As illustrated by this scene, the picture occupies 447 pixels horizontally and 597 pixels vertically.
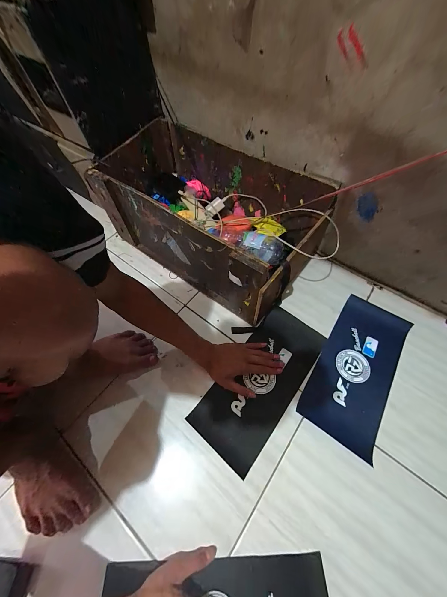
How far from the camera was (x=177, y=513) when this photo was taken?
1.349 feet

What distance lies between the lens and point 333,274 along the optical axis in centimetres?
66.4

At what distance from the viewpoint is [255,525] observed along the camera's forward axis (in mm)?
401

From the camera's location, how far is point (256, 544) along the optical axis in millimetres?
389

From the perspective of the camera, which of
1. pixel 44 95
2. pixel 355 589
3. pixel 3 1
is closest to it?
pixel 355 589

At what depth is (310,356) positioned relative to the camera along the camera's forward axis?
0.55m

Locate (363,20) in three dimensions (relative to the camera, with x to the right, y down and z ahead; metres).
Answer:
(0.232, -0.458, 0.363)

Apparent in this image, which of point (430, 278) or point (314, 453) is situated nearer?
point (314, 453)

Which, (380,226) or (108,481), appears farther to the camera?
(380,226)

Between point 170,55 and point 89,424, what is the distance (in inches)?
38.11

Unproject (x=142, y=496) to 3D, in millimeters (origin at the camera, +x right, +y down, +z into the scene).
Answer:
(-156, 382, 423)

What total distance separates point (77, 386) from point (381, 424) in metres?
0.67

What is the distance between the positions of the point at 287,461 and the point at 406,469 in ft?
0.75

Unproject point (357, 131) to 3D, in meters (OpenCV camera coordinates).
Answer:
(0.253, -0.314, 0.414)

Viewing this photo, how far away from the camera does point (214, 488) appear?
42.4 cm

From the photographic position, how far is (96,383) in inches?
20.02

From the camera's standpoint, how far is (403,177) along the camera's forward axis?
437 millimetres

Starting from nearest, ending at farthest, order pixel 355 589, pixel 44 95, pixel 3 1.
pixel 355 589, pixel 3 1, pixel 44 95

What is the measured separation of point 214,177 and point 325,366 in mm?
647

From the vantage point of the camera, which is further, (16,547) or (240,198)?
(240,198)

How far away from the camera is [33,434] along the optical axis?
435mm

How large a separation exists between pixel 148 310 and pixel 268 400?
34.0 cm

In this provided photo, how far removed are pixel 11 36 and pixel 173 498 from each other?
998mm
